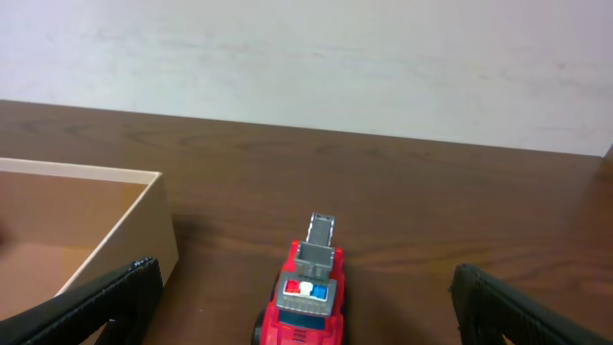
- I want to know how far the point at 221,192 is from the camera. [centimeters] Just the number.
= 42
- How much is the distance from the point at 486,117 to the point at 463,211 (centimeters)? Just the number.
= 25
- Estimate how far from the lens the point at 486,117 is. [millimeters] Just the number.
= 571
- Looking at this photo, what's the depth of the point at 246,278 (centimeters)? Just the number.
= 30
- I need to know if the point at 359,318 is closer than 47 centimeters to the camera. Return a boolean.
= true
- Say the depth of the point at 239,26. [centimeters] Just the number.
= 51
